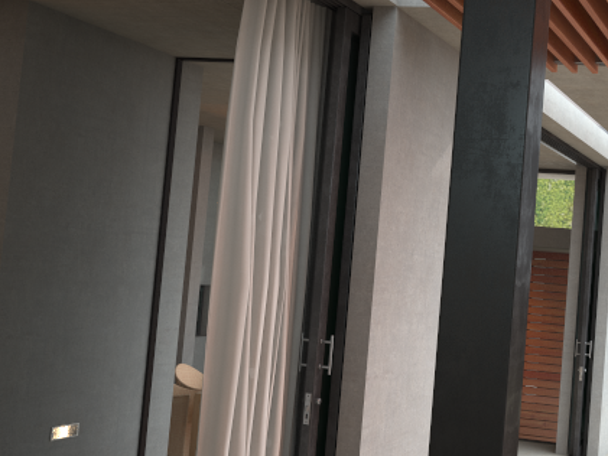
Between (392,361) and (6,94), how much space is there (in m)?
2.61

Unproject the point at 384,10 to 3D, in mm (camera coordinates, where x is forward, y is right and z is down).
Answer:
(6428, 411, -1105)

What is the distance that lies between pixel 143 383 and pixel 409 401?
7.77 feet

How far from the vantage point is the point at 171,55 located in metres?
8.78

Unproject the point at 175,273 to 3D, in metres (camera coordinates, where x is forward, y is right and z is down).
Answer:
(9.08, -0.89, 0.31)

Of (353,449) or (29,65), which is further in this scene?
(29,65)

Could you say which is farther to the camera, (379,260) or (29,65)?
(29,65)

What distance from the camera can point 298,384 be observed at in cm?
649

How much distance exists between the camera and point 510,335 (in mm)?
2058

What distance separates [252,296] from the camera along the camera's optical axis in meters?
6.02

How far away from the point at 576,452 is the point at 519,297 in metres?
12.3

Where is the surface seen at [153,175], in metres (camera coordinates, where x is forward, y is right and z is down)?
(8.68, -1.00, -0.36)

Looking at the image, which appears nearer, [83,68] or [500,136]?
[500,136]

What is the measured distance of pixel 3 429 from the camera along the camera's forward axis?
7330mm

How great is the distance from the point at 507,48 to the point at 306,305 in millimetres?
4490

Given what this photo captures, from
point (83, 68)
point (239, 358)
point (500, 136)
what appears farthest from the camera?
point (83, 68)

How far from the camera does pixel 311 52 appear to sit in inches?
253

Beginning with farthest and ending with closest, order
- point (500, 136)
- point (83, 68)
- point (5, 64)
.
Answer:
point (83, 68) → point (5, 64) → point (500, 136)

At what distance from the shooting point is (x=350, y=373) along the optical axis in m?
6.39

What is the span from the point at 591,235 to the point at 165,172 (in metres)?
6.62

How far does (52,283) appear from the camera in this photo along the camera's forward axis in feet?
25.1

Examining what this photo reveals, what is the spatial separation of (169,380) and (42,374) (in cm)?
161

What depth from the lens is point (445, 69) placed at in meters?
7.31
